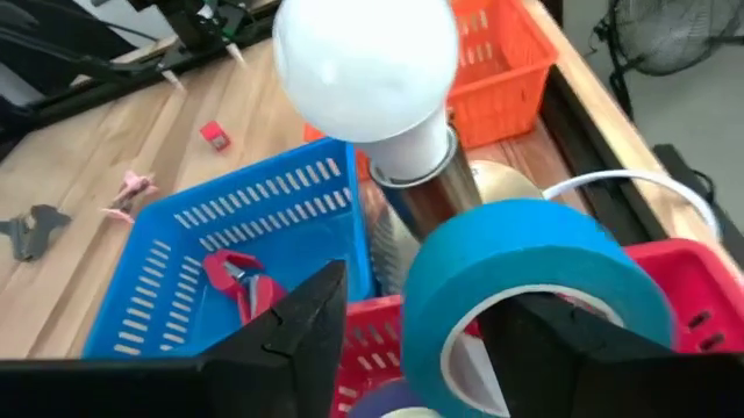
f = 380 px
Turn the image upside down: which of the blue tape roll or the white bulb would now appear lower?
the white bulb

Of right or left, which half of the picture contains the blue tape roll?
right

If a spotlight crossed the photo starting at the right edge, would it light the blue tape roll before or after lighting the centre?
before

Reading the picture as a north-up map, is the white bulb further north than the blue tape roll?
yes

